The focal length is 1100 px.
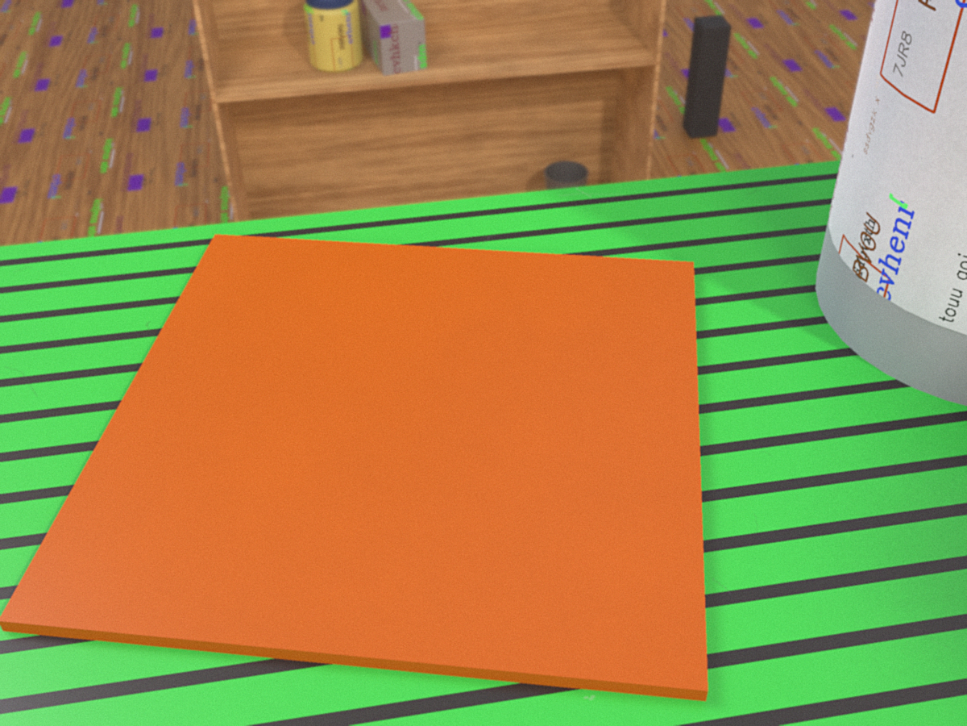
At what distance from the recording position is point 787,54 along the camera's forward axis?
7.439 ft

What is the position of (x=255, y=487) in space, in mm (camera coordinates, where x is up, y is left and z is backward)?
(-20, 37, -181)

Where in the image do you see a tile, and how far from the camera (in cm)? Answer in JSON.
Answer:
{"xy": [401, 471], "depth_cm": 18.4}

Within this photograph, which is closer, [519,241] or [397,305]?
[397,305]

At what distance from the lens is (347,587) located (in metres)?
0.17

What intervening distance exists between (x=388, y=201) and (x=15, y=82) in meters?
0.93

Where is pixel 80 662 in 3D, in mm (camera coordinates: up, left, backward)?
(-43, 58, -159)

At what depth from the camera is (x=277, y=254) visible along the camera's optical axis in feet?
0.77

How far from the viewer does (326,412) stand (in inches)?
7.68

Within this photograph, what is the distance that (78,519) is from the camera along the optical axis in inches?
6.95

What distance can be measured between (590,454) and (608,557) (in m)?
0.02

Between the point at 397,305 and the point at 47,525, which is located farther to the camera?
the point at 397,305

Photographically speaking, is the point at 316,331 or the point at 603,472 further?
the point at 316,331

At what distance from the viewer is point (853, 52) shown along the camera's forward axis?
89.41 inches

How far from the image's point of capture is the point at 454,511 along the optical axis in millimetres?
177

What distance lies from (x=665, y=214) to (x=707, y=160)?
69.35 inches

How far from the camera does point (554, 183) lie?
173.3 centimetres

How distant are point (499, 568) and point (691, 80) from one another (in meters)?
1.90
